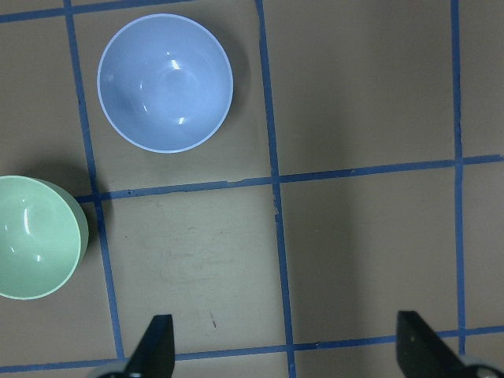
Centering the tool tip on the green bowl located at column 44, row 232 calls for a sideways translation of 29.7 cm left.
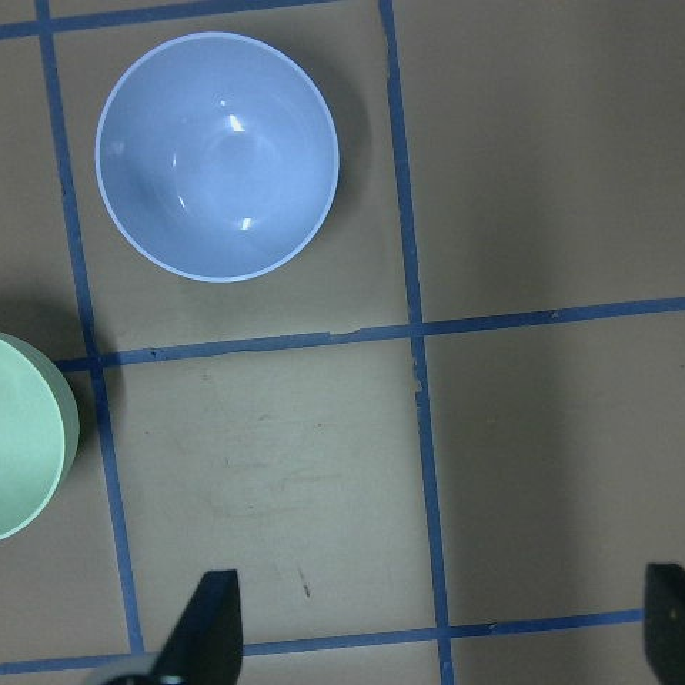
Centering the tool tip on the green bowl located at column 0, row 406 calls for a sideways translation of 30.2 cm left.
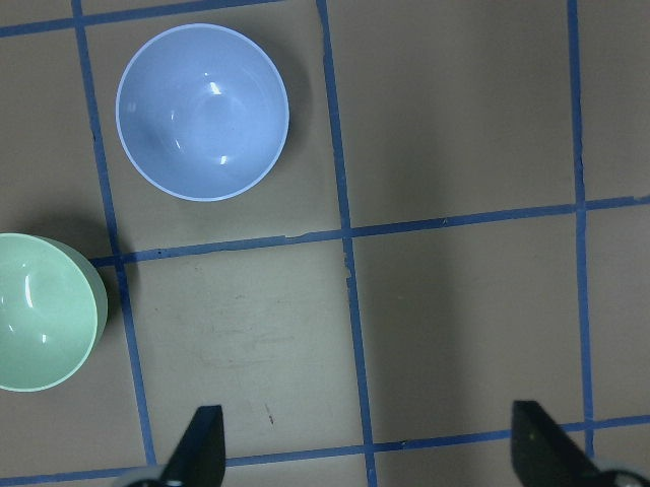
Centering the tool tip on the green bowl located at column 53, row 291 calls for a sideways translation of 30.2 cm left.
